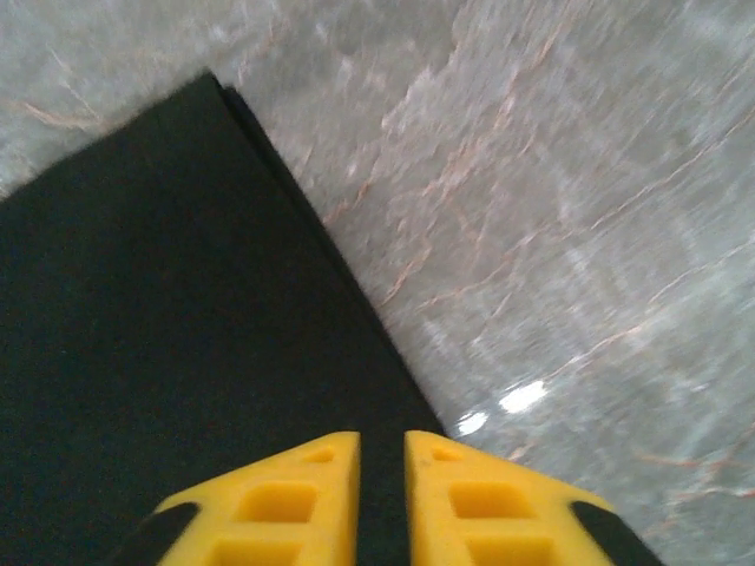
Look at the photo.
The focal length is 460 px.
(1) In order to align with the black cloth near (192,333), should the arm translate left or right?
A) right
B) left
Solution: B)
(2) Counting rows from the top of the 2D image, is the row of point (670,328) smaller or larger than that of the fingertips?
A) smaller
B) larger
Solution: A)
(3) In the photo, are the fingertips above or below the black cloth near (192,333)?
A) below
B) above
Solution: A)
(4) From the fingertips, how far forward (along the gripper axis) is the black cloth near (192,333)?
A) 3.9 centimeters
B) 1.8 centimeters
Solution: A)
